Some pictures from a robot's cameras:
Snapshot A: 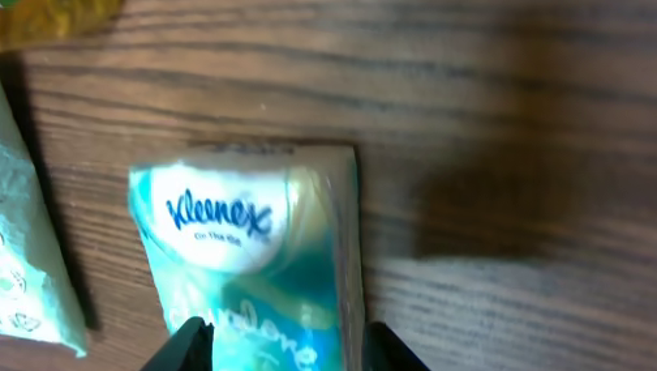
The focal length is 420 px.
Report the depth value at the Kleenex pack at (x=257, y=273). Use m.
0.092 m
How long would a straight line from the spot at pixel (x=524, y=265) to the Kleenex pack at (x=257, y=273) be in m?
0.063 m
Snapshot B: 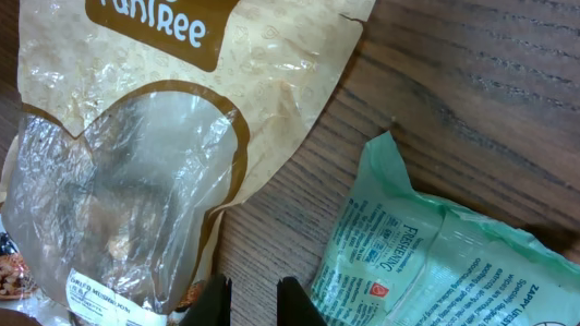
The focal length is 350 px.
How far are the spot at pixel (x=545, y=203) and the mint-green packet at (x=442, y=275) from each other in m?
0.046 m
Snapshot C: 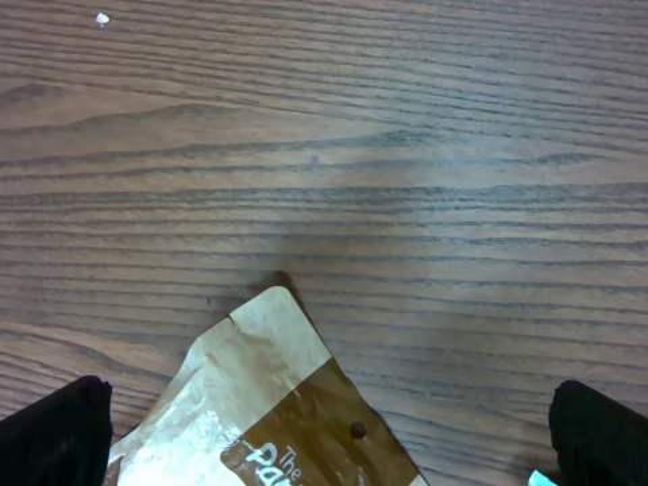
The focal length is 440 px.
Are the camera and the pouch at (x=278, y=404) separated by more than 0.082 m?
yes
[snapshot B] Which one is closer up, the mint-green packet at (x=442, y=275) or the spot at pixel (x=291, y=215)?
the mint-green packet at (x=442, y=275)
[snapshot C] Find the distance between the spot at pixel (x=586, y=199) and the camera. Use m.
0.186 m
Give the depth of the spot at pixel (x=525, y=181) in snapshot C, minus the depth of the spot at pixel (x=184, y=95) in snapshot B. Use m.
0.046 m
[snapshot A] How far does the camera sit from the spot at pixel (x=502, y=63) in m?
0.090 m
